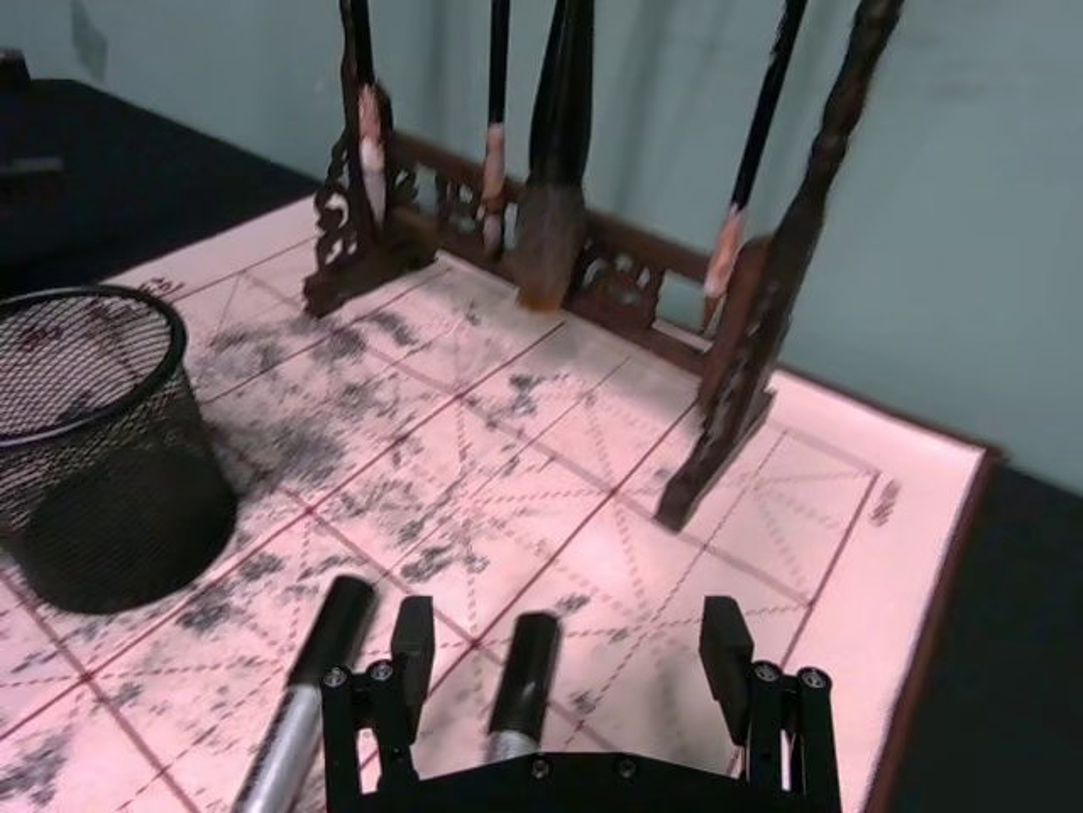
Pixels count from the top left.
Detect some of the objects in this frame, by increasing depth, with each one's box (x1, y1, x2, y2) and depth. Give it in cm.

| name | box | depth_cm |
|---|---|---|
| black and silver marker | [234, 576, 377, 813] | 21.1 |
| black and silver marker | [486, 613, 562, 762] | 22.4 |
| black mesh pen holder | [0, 286, 237, 613] | 22.7 |
| calligraphy brush | [702, 0, 807, 332] | 26.8 |
| calligraphy brush | [509, 0, 594, 312] | 29.0 |
| calligraphy brush | [482, 0, 509, 256] | 31.8 |
| white calligraphy practice mat | [0, 202, 992, 813] | 33.9 |
| calligraphy brush | [350, 0, 389, 227] | 34.6 |
| dark wooden brush stand | [305, 0, 904, 530] | 41.2 |

